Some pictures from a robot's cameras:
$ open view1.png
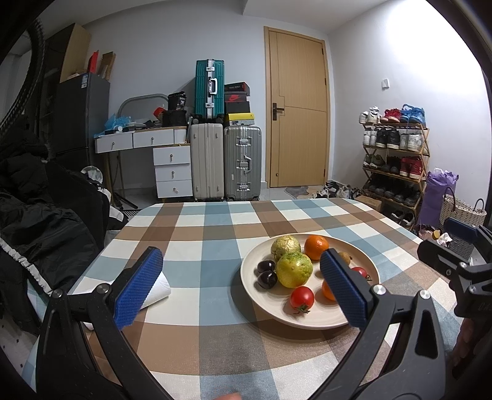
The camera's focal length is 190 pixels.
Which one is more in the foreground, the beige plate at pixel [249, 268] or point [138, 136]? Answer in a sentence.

That would be the beige plate at pixel [249, 268].

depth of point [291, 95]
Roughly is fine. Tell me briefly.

Around 284 centimetres.

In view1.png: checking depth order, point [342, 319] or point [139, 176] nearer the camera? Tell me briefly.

Point [342, 319].

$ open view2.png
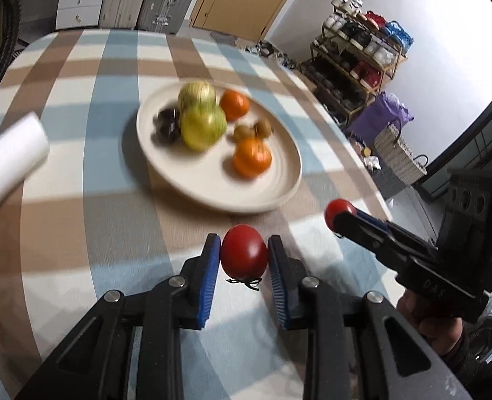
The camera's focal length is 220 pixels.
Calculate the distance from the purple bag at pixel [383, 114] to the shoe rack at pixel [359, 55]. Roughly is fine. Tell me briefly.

Roughly 69 centimetres.

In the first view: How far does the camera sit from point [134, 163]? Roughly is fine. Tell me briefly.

Around 245 centimetres.

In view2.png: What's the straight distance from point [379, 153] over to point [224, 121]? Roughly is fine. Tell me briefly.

About 132 centimetres, straight-line.

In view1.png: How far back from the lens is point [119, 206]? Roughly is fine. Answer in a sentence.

It's 217 centimetres away.

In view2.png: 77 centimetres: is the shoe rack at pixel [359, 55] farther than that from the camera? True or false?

true

